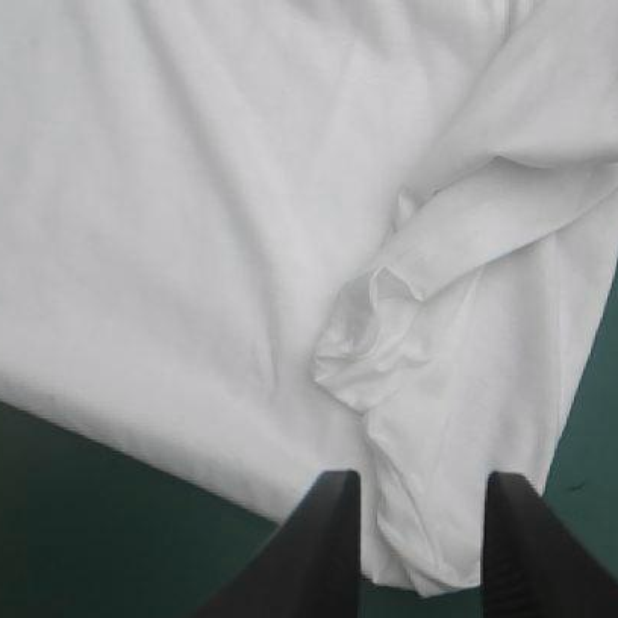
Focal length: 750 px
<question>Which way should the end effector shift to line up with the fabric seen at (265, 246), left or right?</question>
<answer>Left, no doubt.</answer>
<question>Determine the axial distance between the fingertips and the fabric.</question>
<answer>20.9 centimetres along the approach axis.</answer>
